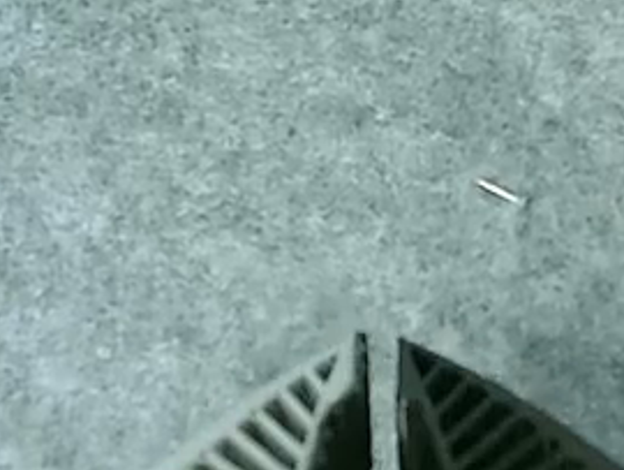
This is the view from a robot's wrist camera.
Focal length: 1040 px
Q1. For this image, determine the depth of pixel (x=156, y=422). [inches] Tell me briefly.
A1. About 6.7 in from the camera.

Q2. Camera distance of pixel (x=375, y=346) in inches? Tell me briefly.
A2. Looks like 6.7 in.

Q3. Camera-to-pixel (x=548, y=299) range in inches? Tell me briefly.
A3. Close to 6.6 in.

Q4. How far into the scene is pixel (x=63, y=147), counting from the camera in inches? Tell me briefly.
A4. Roughly 7.2 in from the viewpoint.

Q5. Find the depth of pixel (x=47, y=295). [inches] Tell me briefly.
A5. Somewhere near 7.0 in.

